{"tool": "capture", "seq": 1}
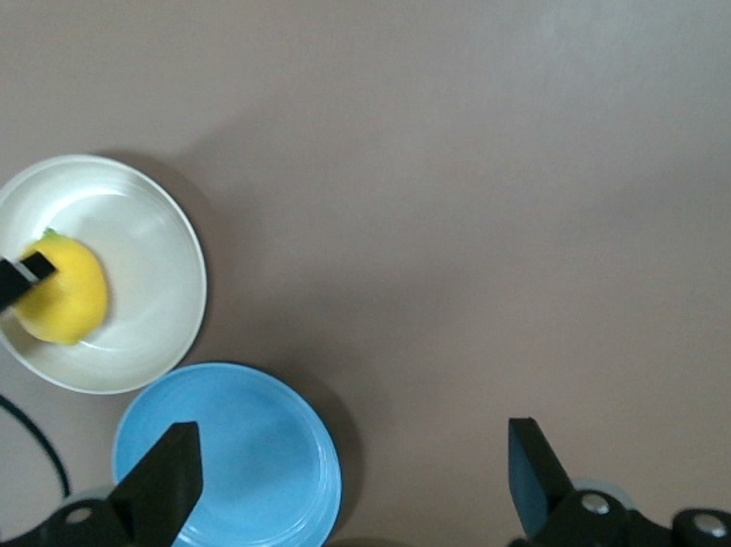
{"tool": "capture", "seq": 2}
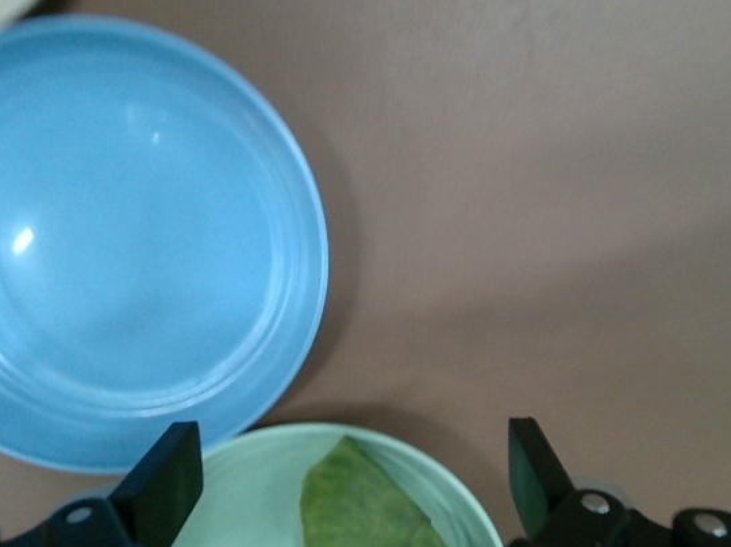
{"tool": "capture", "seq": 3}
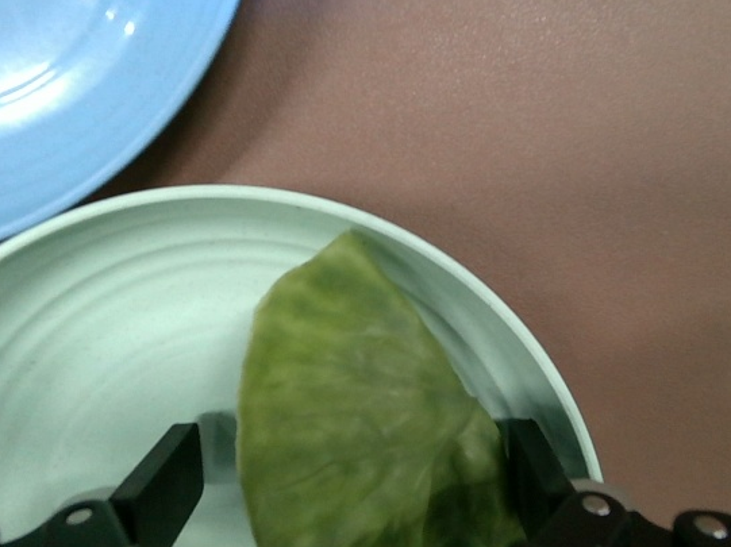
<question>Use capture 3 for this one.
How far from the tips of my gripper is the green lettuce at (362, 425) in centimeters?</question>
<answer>3.9 centimetres</answer>
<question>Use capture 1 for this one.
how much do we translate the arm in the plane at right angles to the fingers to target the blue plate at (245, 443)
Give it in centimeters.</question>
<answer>left: 11.0 centimetres; down: 14.7 centimetres</answer>
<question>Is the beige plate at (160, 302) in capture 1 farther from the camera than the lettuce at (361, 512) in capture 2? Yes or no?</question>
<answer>yes</answer>
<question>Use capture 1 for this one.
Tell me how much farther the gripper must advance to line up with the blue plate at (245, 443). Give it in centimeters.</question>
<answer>26.4 centimetres</answer>
